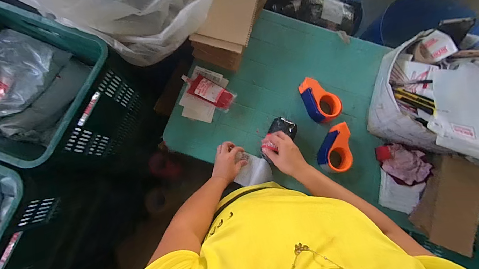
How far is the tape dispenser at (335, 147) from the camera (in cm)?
67.9
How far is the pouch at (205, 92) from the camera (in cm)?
69.9
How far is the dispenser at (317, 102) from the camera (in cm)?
71.2
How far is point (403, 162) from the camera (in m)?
0.67
